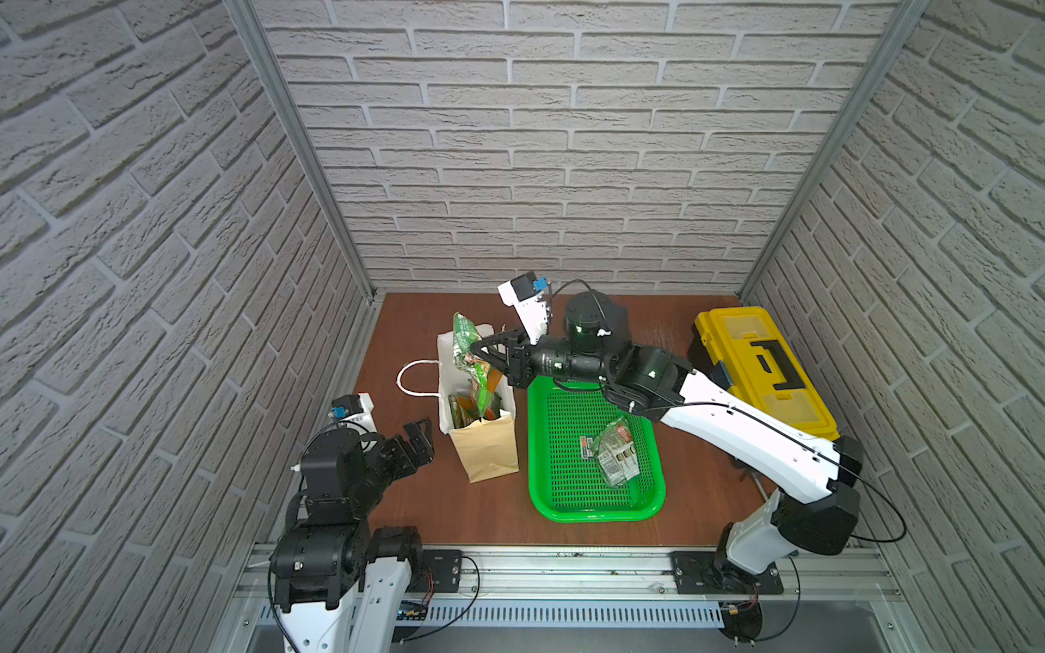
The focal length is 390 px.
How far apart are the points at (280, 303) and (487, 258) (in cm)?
54.3
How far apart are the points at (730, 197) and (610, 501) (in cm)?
80.8
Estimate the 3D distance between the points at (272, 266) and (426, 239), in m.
0.406
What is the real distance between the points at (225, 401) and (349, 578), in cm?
45.4
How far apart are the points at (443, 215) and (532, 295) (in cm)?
65.4
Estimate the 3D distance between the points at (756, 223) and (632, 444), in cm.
69.6
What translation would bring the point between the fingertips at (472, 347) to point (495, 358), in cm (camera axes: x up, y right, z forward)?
-1.5, 3.4, -0.4
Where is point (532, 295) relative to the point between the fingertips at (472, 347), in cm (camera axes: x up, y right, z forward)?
7.1, 8.8, -7.2
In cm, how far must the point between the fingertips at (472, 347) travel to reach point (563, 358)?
14.4
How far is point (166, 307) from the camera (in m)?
0.573
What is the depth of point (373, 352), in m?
1.107
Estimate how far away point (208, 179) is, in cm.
64.5
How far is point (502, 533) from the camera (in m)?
0.798
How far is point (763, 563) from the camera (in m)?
0.601
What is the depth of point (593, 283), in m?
1.245
